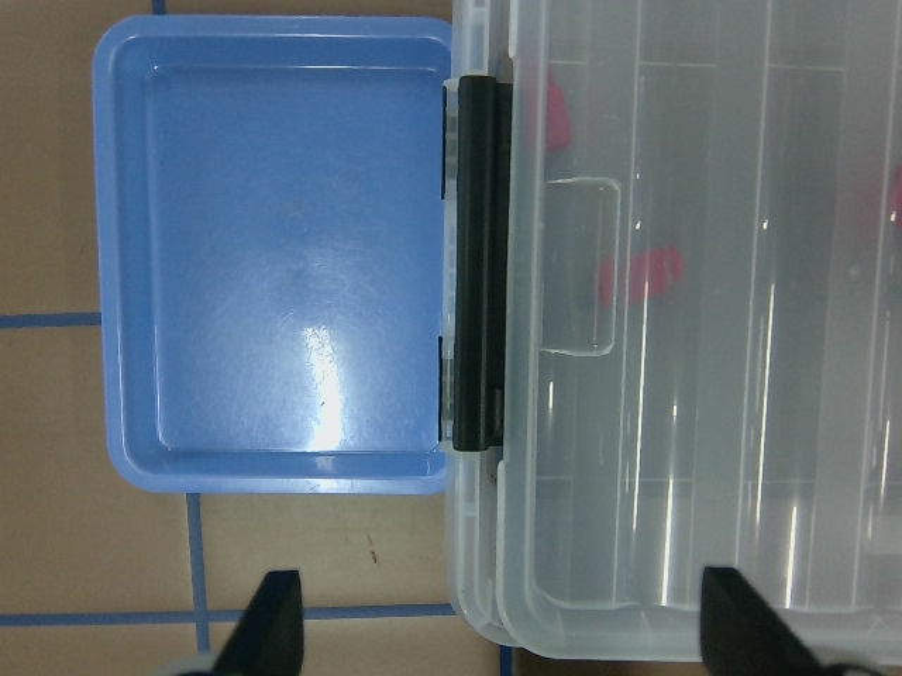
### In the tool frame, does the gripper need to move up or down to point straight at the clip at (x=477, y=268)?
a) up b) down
a

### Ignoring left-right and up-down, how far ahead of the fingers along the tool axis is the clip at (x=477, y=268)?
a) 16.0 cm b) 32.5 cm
a

